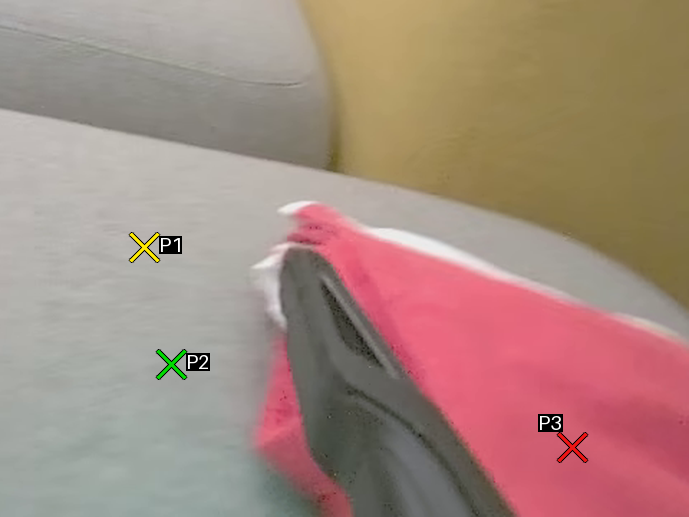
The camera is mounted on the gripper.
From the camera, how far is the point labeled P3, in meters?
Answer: 0.171
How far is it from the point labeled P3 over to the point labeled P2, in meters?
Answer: 0.095
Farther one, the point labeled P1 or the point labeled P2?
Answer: point labeled P1
